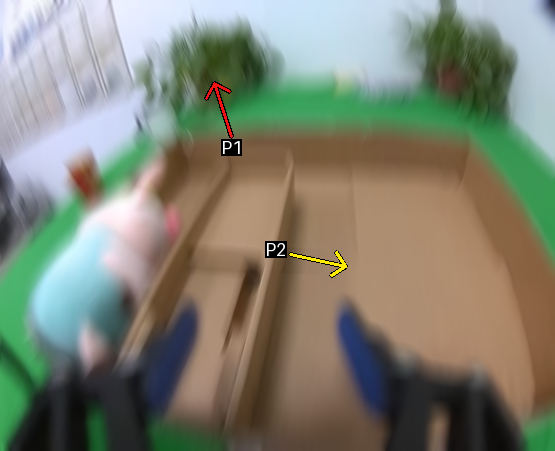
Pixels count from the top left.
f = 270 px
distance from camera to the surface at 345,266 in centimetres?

25.0 cm

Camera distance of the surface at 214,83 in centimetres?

78.0 cm

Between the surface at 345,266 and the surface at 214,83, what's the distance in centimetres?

78.9 cm

